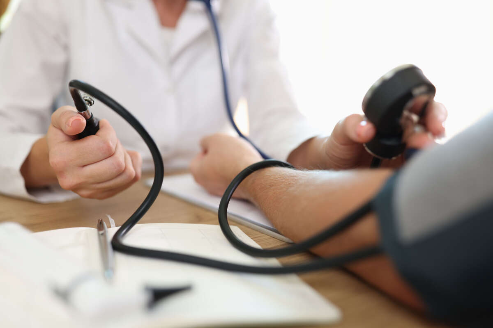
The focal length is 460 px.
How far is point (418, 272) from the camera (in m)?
0.380
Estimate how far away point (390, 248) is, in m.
0.392
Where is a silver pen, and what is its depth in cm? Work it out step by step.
Pixel: (105, 250)
Endpoints: (100, 219), (110, 280)
Span in the image = sqrt((110 - 100)**2 + (280 - 219)**2) = 62 px
Real span ~ 6.5 cm
Depth = focal length * real span / span in the image = 460 * 6.5 / 62 = 48.2 cm
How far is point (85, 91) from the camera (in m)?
0.568
